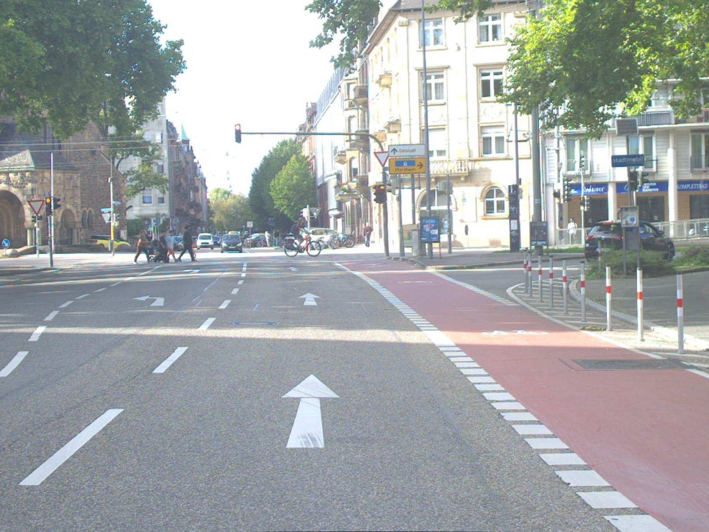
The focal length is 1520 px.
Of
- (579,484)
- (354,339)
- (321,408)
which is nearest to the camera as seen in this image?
(579,484)

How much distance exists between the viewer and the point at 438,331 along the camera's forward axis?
70.0 ft

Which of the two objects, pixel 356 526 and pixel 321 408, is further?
pixel 321 408

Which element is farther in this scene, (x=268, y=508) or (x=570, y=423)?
(x=570, y=423)

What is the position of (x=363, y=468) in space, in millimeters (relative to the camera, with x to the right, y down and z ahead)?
(57, 1237, 9337)

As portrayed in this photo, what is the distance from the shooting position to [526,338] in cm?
2014

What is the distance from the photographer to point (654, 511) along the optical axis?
8020 millimetres

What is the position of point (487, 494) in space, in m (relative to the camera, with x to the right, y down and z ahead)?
(0.75, 1.28, 8.56)

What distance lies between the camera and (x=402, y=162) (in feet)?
196

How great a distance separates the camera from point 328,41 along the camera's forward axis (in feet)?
94.1

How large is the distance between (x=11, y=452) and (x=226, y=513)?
2.63 m

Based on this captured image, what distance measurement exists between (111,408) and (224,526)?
4.98 m

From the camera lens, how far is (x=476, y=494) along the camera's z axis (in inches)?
338

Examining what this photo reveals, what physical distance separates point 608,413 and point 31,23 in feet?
136

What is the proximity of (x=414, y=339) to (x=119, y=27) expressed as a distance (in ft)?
117

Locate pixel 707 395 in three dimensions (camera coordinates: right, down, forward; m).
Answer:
(3.10, 1.13, 13.34)

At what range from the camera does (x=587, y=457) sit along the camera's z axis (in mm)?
9989

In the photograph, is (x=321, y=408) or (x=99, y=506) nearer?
(x=99, y=506)

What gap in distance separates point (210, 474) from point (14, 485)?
3.88 feet

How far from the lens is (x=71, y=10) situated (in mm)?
51972

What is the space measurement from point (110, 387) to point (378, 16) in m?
14.8

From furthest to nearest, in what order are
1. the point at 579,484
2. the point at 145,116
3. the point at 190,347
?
the point at 145,116 > the point at 190,347 > the point at 579,484

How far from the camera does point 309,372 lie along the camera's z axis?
15555 millimetres
